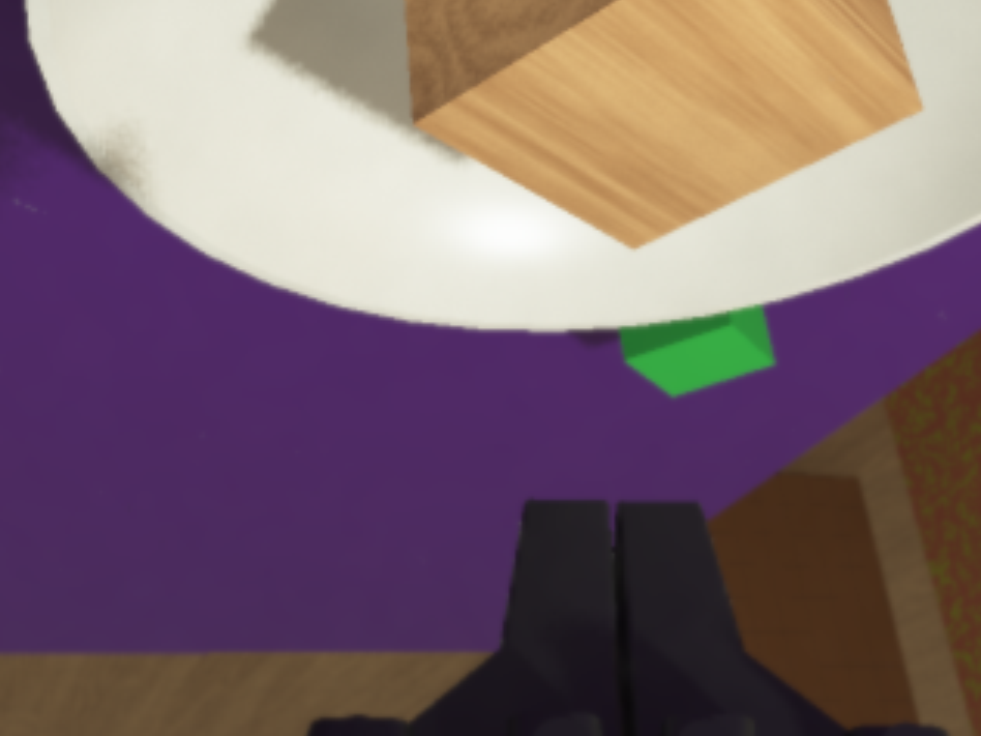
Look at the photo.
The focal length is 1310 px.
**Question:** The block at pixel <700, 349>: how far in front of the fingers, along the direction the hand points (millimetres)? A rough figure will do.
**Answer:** About 176 mm, forward only.

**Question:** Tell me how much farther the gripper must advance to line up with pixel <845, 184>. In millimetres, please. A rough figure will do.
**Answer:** About 153 mm along the axis.

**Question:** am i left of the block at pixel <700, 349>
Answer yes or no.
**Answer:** Yes

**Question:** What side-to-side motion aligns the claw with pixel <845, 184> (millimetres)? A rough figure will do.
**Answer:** Probably 61 mm right.

